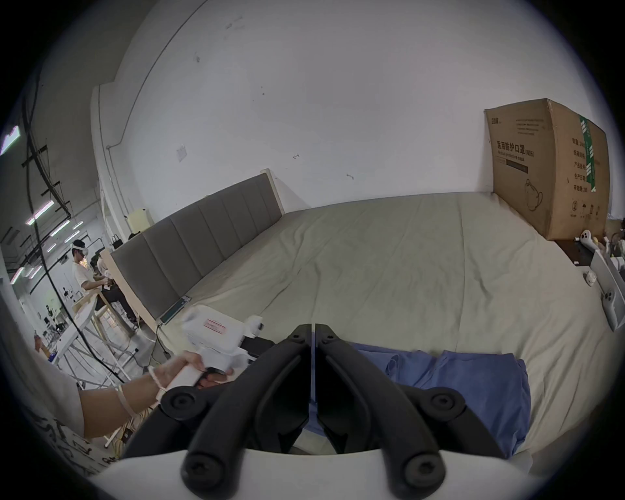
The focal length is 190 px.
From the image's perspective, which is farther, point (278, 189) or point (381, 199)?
point (278, 189)

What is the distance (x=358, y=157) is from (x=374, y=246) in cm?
69.1

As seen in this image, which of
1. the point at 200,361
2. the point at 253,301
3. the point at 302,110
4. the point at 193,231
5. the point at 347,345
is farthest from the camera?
the point at 302,110

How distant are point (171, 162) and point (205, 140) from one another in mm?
835

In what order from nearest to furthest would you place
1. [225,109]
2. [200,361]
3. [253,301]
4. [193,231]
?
[200,361]
[253,301]
[193,231]
[225,109]

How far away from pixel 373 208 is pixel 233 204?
0.790 meters

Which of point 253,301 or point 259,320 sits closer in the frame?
point 259,320

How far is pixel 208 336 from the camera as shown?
9.29 inches

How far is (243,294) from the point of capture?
1.924 feet

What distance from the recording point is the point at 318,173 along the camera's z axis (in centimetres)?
117.5

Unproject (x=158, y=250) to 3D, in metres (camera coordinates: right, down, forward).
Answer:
(-0.667, -0.001, 0.620)

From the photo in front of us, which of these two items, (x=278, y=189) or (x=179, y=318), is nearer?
(x=179, y=318)

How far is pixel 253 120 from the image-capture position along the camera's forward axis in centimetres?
111.3

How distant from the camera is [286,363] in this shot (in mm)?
69

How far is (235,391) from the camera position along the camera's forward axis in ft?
0.157

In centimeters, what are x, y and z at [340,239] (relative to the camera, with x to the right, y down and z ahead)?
(11.1, -4.6, 73.2)

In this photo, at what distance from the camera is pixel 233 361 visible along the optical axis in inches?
9.69

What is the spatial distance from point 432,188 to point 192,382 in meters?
1.285

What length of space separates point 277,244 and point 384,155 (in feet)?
2.610

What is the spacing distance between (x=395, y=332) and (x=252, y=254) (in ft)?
2.400

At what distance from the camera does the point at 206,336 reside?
9.23 inches

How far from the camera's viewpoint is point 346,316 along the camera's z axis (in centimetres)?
39.0

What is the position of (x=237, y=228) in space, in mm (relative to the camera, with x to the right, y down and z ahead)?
(-441, -133, 1025)
